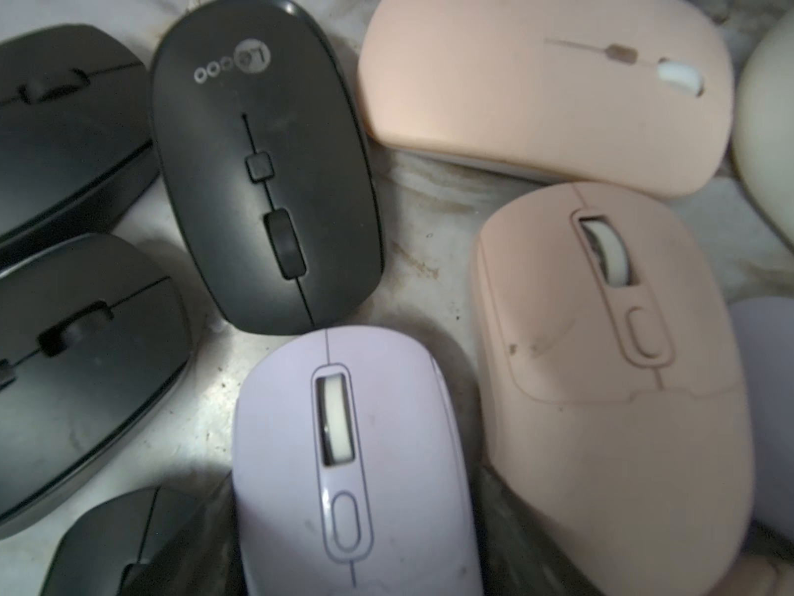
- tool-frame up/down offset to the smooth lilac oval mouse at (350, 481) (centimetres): up: 2.1
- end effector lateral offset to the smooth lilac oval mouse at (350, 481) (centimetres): left: 0.3
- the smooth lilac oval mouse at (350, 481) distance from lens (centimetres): 7.4
